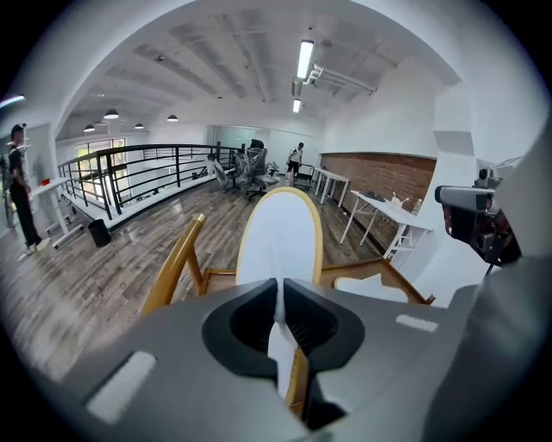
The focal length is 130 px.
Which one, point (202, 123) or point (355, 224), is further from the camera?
point (202, 123)

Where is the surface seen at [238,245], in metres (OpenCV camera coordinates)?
(-0.434, 0.322, 1.382)

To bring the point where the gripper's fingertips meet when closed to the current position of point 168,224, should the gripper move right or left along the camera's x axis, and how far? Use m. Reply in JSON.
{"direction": "left", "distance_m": 1.456}

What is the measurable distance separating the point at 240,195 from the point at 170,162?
1750 millimetres

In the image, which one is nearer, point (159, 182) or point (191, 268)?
point (191, 268)

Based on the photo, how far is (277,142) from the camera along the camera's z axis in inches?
197.58

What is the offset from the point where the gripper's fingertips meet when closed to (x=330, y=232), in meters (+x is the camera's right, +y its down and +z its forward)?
(0.839, 0.207, 1.881)

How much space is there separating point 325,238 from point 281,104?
17.793ft

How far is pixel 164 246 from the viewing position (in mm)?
1100

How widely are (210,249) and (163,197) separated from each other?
172.1 centimetres

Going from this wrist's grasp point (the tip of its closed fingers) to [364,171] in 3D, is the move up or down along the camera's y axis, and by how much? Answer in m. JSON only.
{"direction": "up", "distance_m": 0.997}

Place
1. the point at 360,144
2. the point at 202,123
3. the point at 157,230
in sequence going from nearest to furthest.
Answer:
the point at 157,230 → the point at 360,144 → the point at 202,123

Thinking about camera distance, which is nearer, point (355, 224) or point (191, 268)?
point (191, 268)

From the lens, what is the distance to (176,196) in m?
2.198

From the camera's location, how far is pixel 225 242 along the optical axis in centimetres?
139.1

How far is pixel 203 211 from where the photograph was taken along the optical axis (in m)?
1.904

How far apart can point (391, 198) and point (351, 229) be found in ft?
2.894

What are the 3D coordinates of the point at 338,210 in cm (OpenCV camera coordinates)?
(149.3, -15.4, 303.2)

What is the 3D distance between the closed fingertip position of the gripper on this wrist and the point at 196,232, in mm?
213

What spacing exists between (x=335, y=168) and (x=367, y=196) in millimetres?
3039

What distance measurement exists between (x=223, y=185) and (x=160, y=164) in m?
1.556

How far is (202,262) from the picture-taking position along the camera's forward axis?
1076 millimetres

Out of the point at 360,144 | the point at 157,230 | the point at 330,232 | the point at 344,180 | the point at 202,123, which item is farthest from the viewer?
the point at 202,123

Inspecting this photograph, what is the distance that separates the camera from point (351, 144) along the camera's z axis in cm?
268.1

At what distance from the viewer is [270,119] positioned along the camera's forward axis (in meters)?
4.546

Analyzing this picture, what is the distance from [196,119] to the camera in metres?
4.189

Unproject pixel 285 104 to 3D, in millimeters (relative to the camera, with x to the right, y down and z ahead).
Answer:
(321, -4492, 4237)
